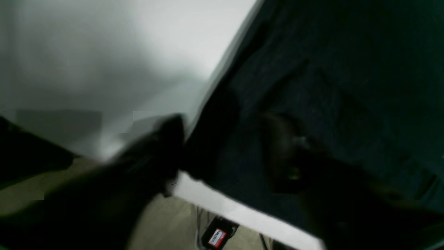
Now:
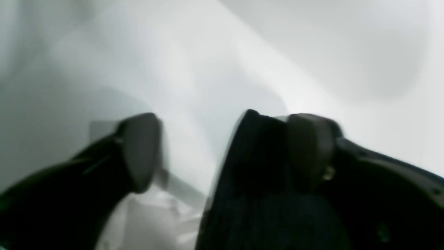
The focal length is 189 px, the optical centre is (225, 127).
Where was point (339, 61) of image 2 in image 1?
out of view
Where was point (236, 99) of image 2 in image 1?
out of view
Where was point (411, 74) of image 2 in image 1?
out of view
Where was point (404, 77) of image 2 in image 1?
out of view
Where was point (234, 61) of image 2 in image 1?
out of view
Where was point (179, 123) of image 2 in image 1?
out of view
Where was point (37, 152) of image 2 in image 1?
out of view
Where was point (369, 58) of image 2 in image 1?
out of view
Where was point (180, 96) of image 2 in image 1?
out of view
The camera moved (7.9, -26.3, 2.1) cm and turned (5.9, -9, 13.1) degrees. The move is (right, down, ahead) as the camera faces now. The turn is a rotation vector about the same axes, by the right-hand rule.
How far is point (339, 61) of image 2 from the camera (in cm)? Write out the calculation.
Match in image 1: out of view, so can't triangulate
Depth by eye ~ 12.8 cm
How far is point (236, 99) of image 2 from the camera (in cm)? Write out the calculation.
Match in image 1: out of view, so can't triangulate
Depth by eye ~ 12.4 cm
